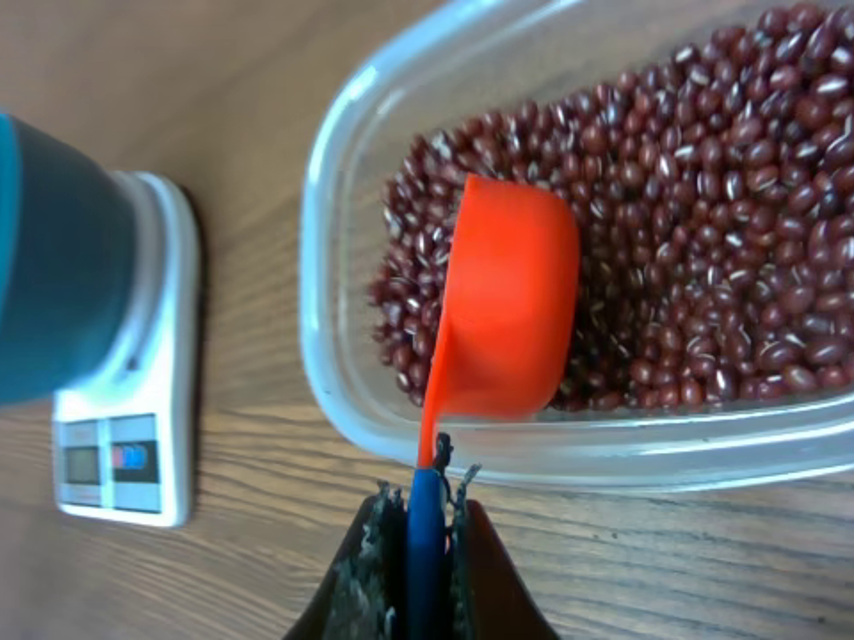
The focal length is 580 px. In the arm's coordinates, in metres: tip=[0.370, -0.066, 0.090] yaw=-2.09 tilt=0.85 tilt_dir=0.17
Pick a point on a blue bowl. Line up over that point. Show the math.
Blue bowl: pixel (32, 258)
Spot straight below the gripper: (440, 529)
Gap right in the image ≈ -0.247 m
Gap up in the image ≈ 0.093 m
Image right, in the arm's axes = (cos(yaw), sin(yaw)) = (cos(-2.09), sin(-2.09)) = (-0.496, -0.868)
Image up, in the arm's axes = (-sin(yaw), cos(yaw)) = (0.868, -0.496)
Move = gap right * image right + gap up * image up = -0.247 * (-0.496, -0.868) + 0.093 * (0.868, -0.496) = (0.203, 0.168) m
New position = tip + move = (0.370, -0.066) + (0.203, 0.168) = (0.573, 0.102) m
Distance to move = sqrt(0.203^2 + 0.168^2) = 0.264 m
Already lined up (within 0.02 m)? 0.264 >= 0.02, so no
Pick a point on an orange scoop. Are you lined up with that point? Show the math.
Orange scoop: pixel (515, 256)
Spot straight below the gripper: (440, 529)
Gap right in the image ≈ -0.001 m
Gap up in the image ≈ 0.054 m
Image right, in the arm's axes = (cos(yaw), sin(yaw)) = (cos(-2.09), sin(-2.09)) = (-0.496, -0.868)
Image up, in the arm's axes = (-sin(yaw), cos(yaw)) = (0.868, -0.496)
Move = gap right * image right + gap up * image up = -0.001 * (-0.496, -0.868) + 0.054 * (0.868, -0.496) = (0.047, -0.026) m
New position = tip + move = (0.370, -0.066) + (0.047, -0.026) = (0.417, -0.092) m
Distance to move = sqrt(0.047^2 + (-0.026)^2) = 0.054 m
Lined up (within 0.02 m)? 0.054 >= 0.02, so no
